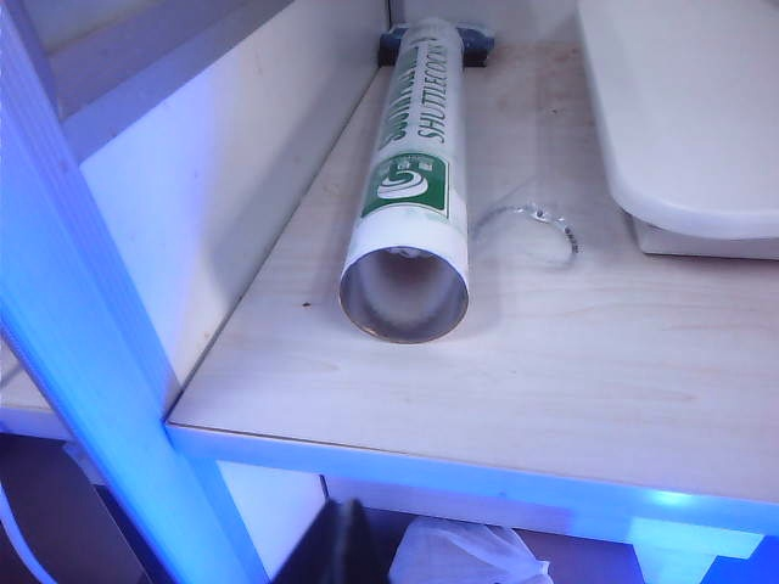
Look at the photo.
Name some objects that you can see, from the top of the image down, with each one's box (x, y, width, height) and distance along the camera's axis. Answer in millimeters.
- white plastic board: [579, 0, 200, 240]; 389 mm
- white shuttlecock tube: [340, 18, 129, 325]; 321 mm
- dark blue object: [377, 26, 117, 41]; 638 mm
- white plastic bag: [390, 517, 163, 67]; 531 mm

